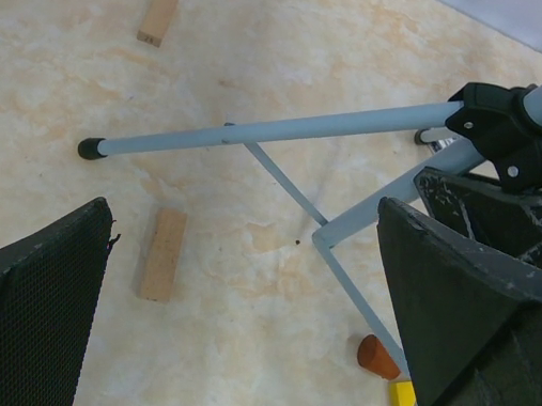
required lateral move for the grey-blue pole at pixel (421, 116):
Right.
the grey-blue pole at pixel (421, 116) along-axis offset from the jaw tips:
0.090m.
